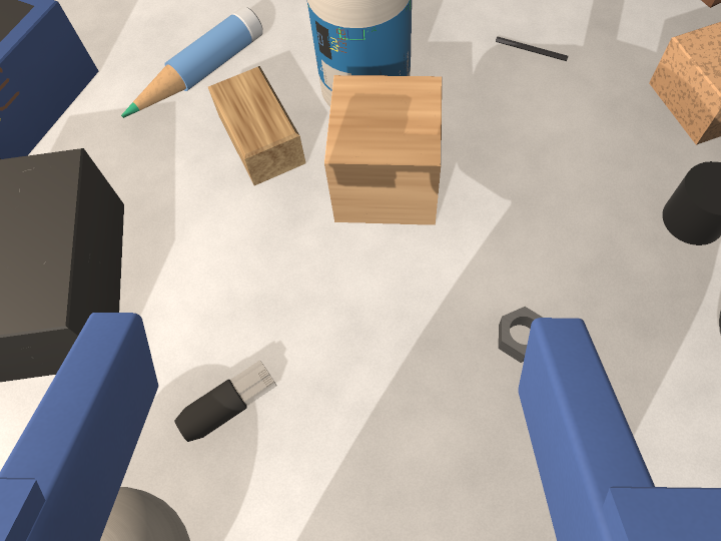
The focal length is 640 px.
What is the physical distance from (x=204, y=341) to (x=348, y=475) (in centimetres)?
8.8

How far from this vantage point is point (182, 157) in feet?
1.087

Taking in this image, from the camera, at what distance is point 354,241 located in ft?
0.996

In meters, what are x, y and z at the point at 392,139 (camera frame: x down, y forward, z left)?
(-0.055, 0.269, -0.013)

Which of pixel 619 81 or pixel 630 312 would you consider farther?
pixel 619 81

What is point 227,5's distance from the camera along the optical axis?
14.96 inches

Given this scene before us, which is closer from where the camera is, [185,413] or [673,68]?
[185,413]

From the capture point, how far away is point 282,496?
254 millimetres

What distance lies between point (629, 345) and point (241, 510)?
17.6 cm

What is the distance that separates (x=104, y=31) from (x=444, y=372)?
0.282m

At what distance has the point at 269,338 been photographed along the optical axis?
284 mm

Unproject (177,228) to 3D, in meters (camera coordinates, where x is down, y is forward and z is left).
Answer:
(-0.020, 0.312, 0.090)

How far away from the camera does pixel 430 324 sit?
0.928 ft

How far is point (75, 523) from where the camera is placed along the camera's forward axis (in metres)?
0.101

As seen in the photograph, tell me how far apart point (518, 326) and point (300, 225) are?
112 mm

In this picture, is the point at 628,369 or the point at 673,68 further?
the point at 673,68

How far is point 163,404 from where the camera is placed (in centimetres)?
27.3
